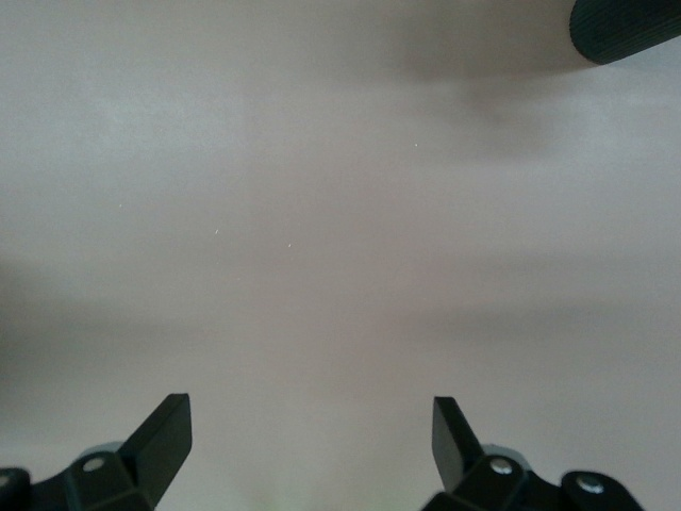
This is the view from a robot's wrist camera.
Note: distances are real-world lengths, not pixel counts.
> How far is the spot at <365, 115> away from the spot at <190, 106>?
About 219 millimetres
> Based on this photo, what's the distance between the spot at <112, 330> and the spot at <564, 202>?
About 639 millimetres
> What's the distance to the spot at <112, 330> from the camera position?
About 572 millimetres
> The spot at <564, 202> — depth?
About 537 millimetres
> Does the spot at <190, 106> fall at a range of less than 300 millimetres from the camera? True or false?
False
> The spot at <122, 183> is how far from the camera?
About 533 millimetres
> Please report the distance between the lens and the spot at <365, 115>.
About 515 millimetres
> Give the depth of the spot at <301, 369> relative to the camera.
About 584 millimetres
